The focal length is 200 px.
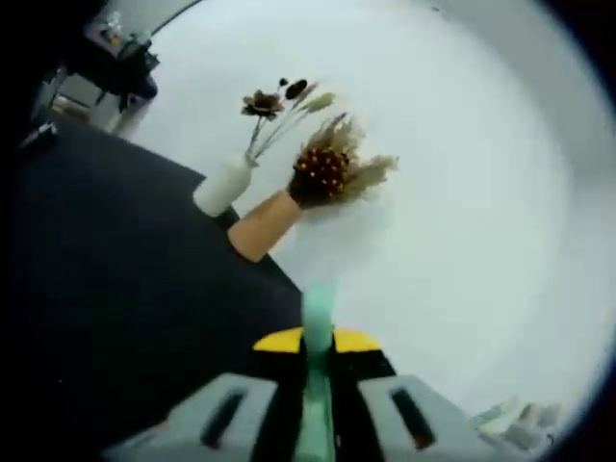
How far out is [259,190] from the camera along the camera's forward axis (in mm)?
510

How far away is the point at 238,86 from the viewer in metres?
0.509

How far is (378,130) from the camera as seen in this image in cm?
48.5

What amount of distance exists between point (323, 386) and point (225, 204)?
14.14 inches

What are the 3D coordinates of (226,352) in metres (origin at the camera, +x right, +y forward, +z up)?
(-0.091, 0.161, -0.117)

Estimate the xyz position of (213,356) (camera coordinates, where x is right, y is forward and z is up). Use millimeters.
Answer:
(-96, 143, -112)

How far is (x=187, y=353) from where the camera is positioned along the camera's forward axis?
0.121 metres

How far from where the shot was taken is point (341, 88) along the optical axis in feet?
1.602

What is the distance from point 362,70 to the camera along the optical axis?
483mm

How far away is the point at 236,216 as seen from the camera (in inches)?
19.29

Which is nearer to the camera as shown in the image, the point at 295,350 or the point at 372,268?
the point at 295,350

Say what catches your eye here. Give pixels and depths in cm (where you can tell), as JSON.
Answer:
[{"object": "white vase", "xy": [222, 185], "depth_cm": 33.8}, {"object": "tan vase", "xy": [263, 227], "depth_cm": 35.4}, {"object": "white wall", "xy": [462, 174], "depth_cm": 47.1}, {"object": "thin green dustpan handle", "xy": [317, 318]}]

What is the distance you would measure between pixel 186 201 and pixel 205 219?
0.050 m

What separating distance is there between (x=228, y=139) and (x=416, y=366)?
905 mm

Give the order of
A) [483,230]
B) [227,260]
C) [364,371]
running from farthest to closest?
[483,230] → [227,260] → [364,371]

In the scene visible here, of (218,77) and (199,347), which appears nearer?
(199,347)

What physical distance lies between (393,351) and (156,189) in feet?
2.207

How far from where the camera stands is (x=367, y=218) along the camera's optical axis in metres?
0.492
